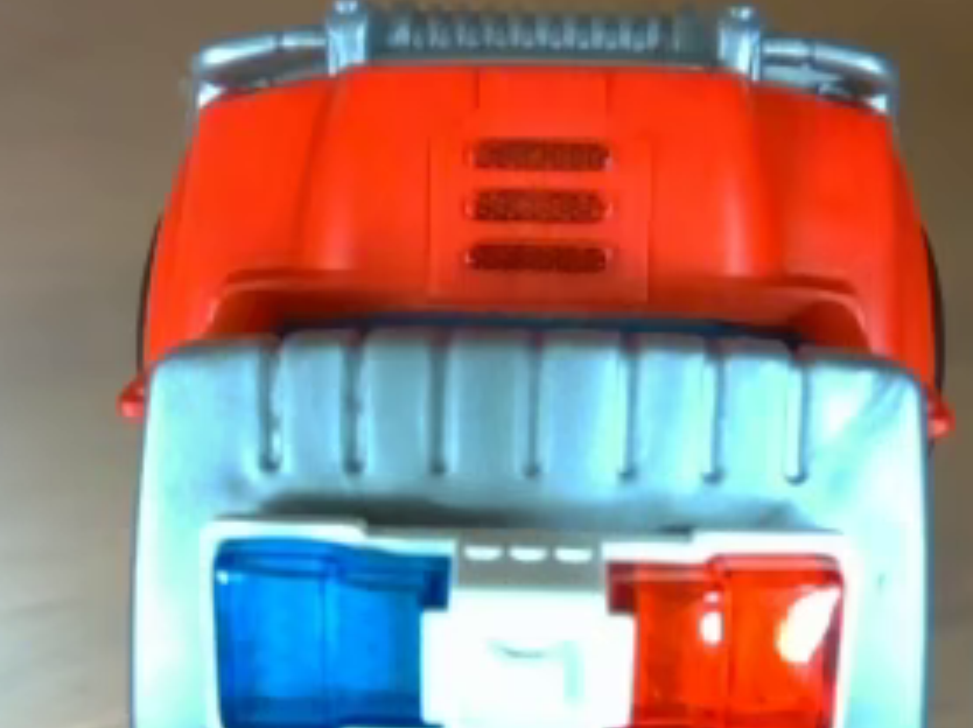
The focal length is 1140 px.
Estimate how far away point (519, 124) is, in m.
0.068
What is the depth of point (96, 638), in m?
0.218
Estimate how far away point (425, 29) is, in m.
0.072
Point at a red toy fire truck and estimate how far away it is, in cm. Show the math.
Position in the image: (530, 390)
Endpoints: (138, 586), (925, 586)
Span in the image = 925 - 138 = 787 px
Real span ≈ 4.4 cm
Depth = focal length · real span / span in the image = 1140 · 4.4 / 787 = 6.4 cm
